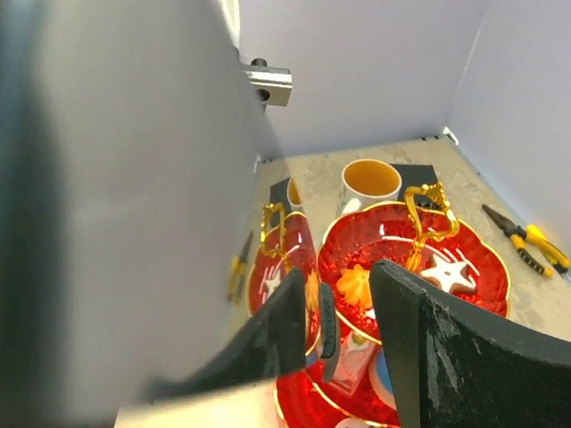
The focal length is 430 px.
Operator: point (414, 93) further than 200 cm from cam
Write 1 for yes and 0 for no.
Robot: 0
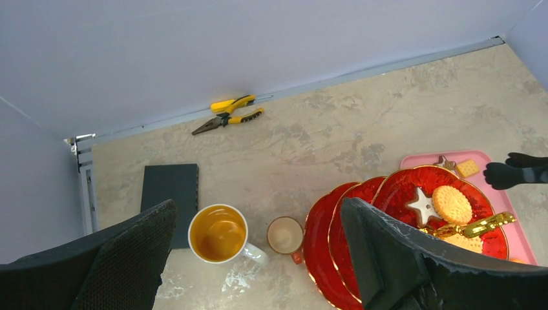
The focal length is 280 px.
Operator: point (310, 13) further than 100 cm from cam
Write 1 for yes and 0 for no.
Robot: 0
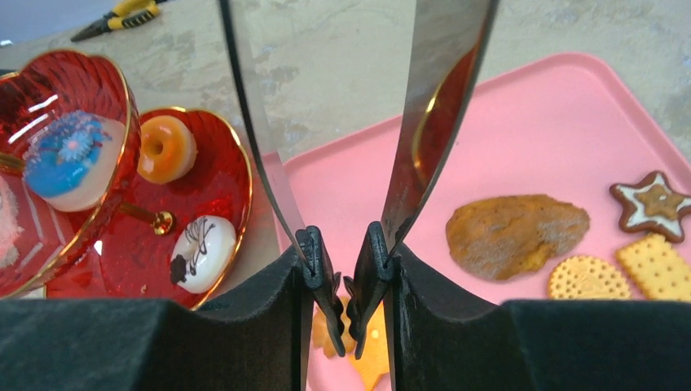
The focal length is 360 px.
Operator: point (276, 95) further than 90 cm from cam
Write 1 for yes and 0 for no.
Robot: 0
